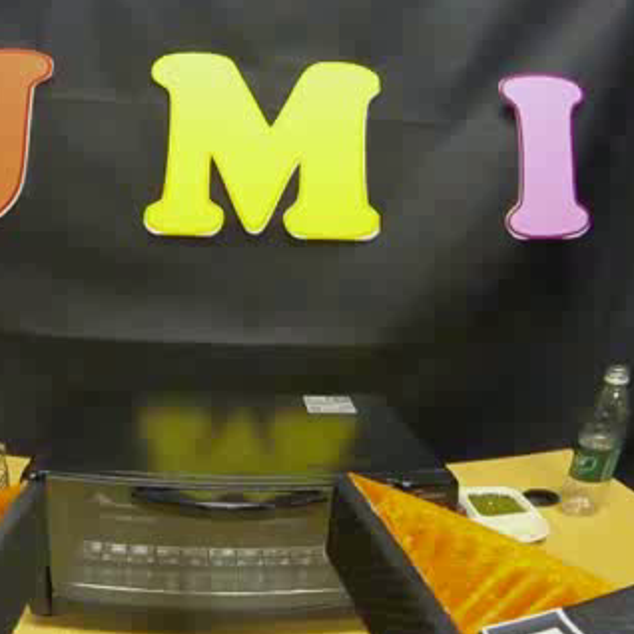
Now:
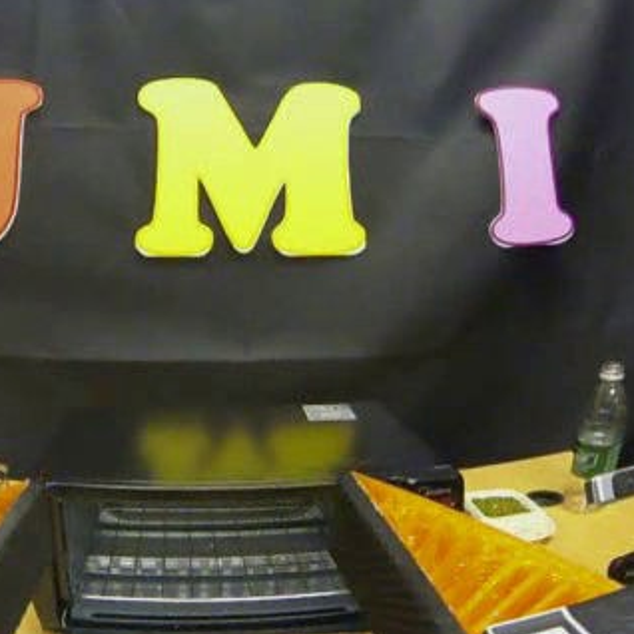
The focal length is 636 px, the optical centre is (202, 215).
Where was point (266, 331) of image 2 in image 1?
[272, 315]
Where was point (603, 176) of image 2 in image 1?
[622, 170]
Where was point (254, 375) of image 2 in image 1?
[258, 360]
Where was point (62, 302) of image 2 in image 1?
[67, 277]
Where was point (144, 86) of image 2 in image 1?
[159, 60]
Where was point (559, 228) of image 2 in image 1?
[575, 222]
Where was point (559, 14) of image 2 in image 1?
[586, 3]
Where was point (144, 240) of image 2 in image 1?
[153, 217]
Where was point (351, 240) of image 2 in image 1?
[365, 225]
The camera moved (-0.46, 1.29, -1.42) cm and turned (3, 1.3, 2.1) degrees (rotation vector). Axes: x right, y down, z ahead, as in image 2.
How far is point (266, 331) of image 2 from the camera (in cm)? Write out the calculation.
Match in image 1: (272, 315)
Lens distortion: too large to triangulate
Depth by eye: about 83.0 cm
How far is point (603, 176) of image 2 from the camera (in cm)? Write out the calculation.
Match in image 1: (622, 170)
Lens distortion: too large to triangulate
Depth by eye: about 87.8 cm
